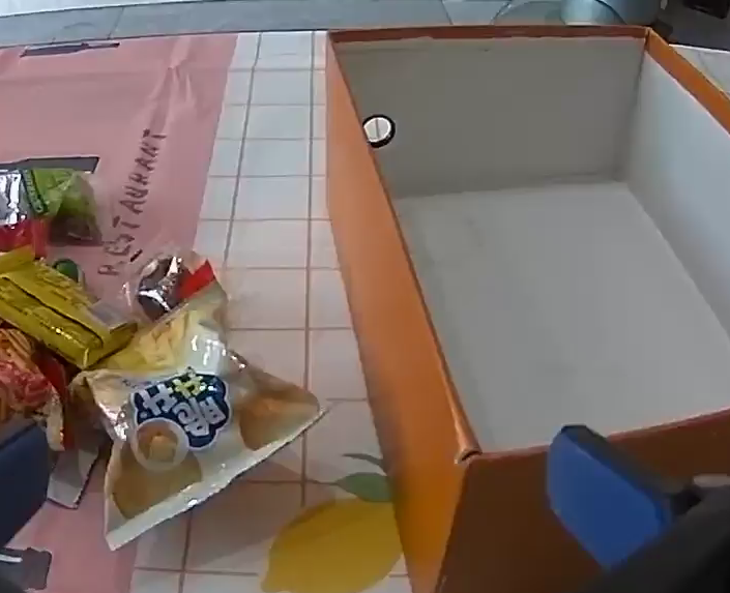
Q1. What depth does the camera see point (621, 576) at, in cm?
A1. 7.0

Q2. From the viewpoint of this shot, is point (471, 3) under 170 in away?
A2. Yes.

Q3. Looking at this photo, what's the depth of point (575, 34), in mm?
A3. 452

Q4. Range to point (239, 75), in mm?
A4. 618

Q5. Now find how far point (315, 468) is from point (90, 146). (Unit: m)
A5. 0.324

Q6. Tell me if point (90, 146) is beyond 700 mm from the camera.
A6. No.

